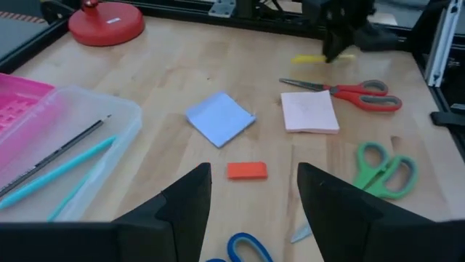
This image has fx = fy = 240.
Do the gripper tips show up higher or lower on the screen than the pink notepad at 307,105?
Lower.

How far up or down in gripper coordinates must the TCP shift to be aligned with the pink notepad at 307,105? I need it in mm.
down 28

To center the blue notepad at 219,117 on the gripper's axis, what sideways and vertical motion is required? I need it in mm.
left 33 and down 42

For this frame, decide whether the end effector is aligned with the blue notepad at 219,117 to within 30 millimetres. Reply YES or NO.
NO.

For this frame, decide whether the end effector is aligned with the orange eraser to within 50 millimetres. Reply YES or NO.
NO.

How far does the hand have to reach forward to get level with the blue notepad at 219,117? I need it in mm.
238

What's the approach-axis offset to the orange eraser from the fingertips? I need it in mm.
161

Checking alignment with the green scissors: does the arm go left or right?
right

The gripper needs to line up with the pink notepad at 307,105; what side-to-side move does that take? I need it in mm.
right 101

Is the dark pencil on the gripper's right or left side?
left

